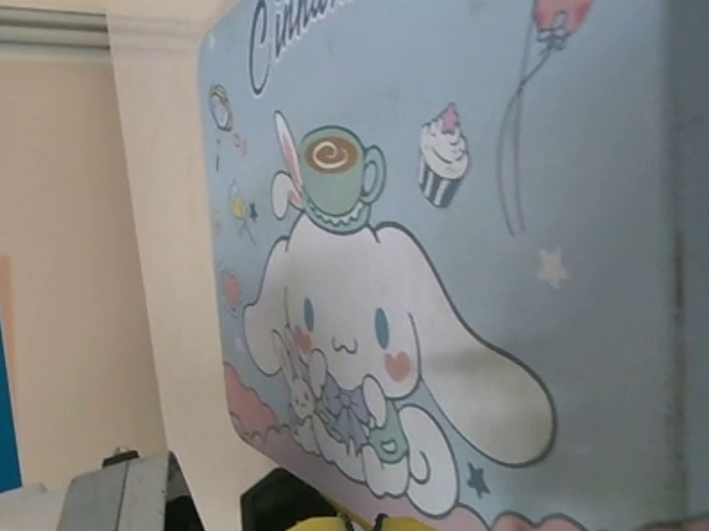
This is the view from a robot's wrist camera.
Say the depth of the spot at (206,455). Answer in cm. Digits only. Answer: 54.3
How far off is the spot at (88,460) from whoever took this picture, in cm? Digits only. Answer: 69.7
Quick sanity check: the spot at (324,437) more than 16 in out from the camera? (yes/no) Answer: no
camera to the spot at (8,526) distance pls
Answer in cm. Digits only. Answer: 14.3
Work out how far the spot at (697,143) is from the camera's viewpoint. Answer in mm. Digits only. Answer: 108
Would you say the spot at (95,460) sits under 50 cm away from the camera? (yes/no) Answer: no
